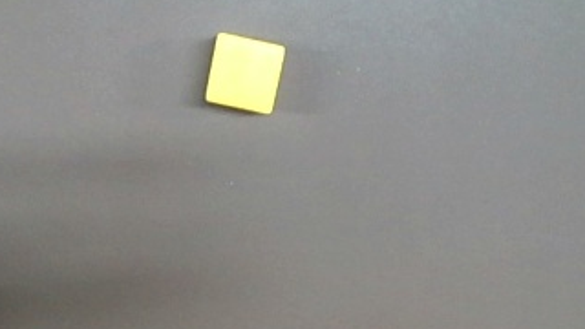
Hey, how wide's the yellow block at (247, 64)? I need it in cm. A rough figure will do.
5 cm

